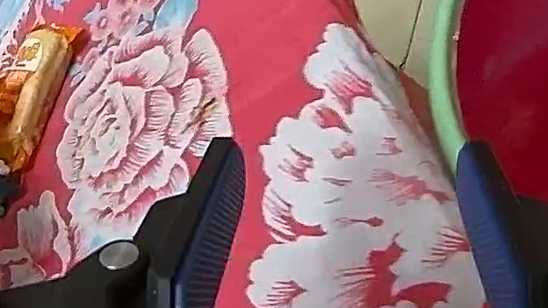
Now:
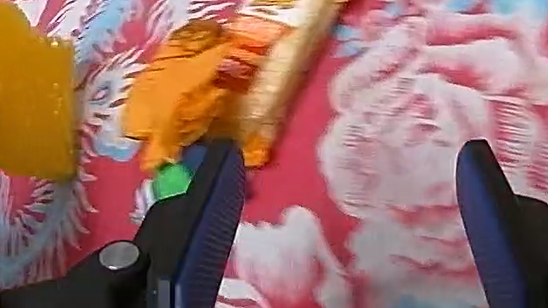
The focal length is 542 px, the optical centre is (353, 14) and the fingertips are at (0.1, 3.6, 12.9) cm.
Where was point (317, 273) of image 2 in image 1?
[54, 231]
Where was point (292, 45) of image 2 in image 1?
[32, 84]
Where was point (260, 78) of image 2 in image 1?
[17, 110]
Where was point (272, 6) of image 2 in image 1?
[24, 60]
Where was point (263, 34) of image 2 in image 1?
[18, 80]
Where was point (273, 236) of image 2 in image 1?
[34, 213]
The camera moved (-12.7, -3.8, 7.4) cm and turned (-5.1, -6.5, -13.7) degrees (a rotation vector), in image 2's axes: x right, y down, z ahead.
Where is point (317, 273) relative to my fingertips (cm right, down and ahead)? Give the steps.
In image 1: (54, 231)
Lens distortion: too large to triangulate
Depth by eye: about 17.2 cm
Right of the camera: about -1.2 cm
Down from the camera: about 9.0 cm
Offset = (right, down, depth) - fingertips = (-1.2, 9.0, 17.2) - (0.1, 3.6, 12.9) = (-1.3, 5.4, 4.3) cm
If I closed now, would that point be between the fingertips? no
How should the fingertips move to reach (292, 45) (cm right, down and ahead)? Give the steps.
In image 1: (32, 84)
Lens distortion: too large to triangulate
Depth by eye: about 21.4 cm
Right of the camera = (x - centre x) * depth / focal length = (292 - 353) * 21.4 / 542 = -2.4 cm
Down from the camera = (y - centre y) * depth / focal length = (45 - 14) * 21.4 / 542 = 1.2 cm
Offset = (right, down, depth) - fingertips = (-2.4, 1.2, 21.4) - (0.1, 3.6, 12.9) = (-2.5, -2.4, 8.5) cm
If I closed now, would that point be between the fingertips? no
